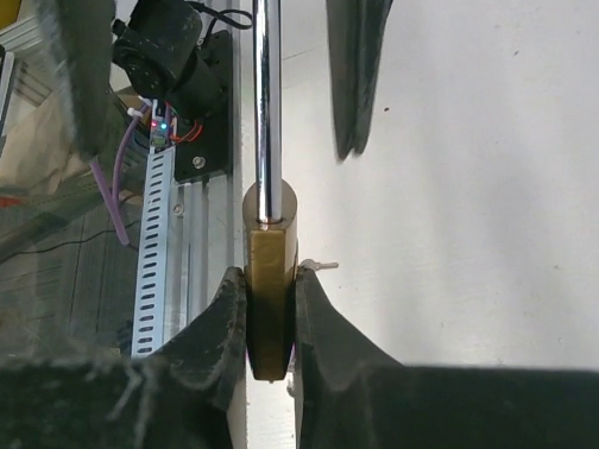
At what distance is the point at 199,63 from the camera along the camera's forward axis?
0.47m

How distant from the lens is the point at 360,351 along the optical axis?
8.2 cm

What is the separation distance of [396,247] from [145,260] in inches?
10.43

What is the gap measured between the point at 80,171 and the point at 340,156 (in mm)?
824

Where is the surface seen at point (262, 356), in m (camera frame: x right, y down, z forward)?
(-0.010, 0.036, 0.127)

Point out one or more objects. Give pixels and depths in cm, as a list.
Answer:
- padlock (268, 253): 11.8 cm

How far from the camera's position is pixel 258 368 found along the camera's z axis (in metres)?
0.13

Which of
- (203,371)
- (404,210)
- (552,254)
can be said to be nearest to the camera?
(203,371)

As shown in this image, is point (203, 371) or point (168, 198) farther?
point (168, 198)

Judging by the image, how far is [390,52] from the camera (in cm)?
46.1

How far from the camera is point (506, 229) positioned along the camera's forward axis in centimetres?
36.0

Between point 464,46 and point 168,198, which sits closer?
point 464,46

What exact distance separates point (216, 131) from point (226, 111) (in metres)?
0.03

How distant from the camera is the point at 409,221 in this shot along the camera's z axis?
1.286 ft

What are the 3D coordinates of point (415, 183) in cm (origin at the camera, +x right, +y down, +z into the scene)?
(9.9, -3.5, 40.1)

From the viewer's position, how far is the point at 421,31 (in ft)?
1.50

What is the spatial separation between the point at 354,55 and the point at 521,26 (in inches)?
14.72

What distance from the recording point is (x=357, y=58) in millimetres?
120
